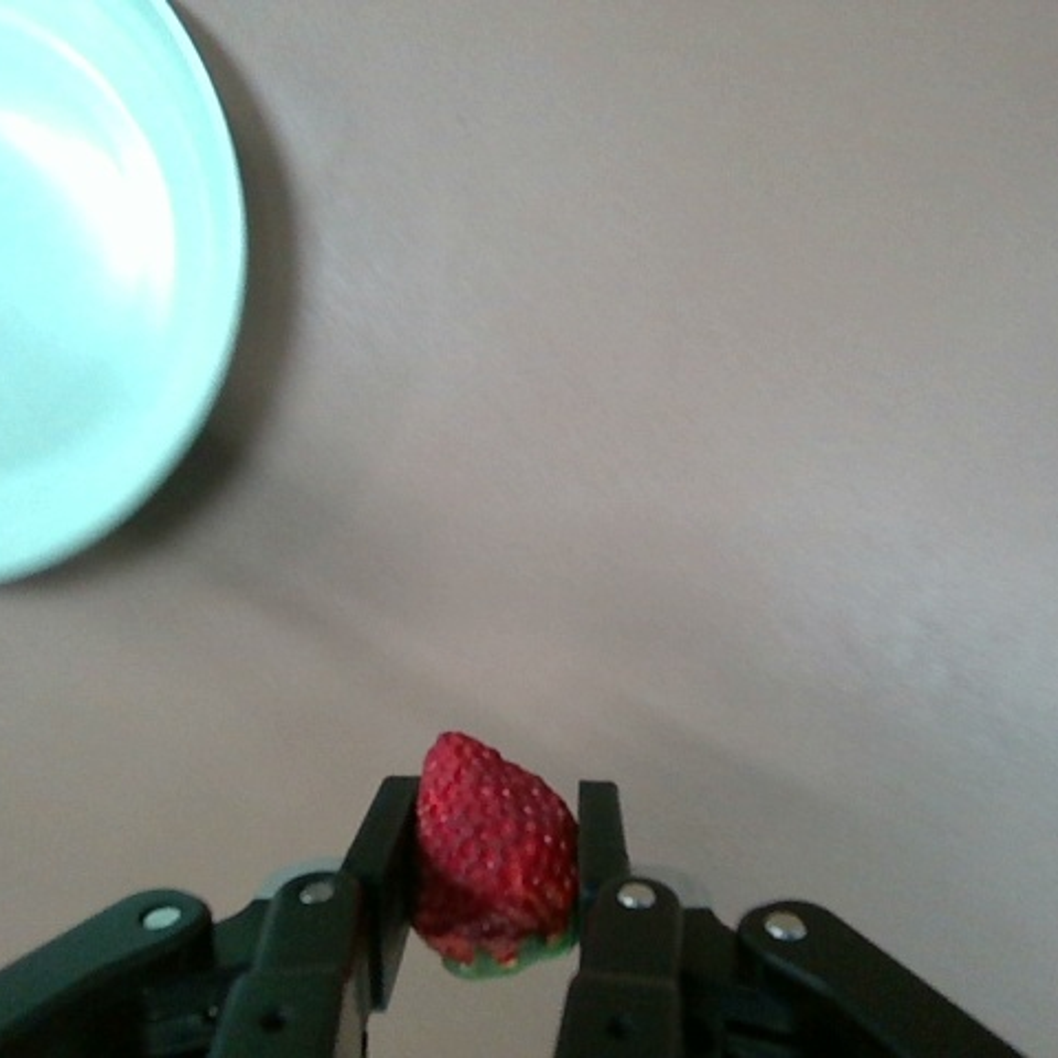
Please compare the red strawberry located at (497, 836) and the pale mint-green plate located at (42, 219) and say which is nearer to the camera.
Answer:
red strawberry
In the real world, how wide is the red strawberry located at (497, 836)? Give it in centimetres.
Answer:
2.6
